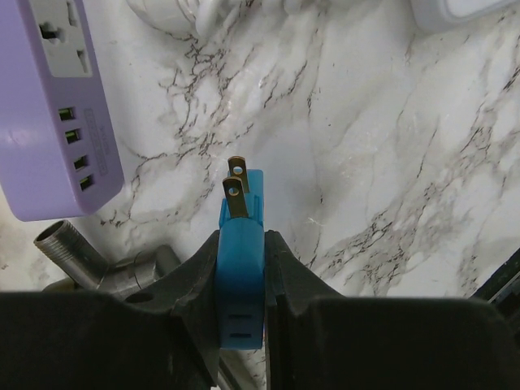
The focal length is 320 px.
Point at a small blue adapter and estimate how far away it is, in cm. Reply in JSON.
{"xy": [240, 259], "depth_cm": 10.0}
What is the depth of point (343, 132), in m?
0.16
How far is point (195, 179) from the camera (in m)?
0.18
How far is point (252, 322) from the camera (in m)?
0.03
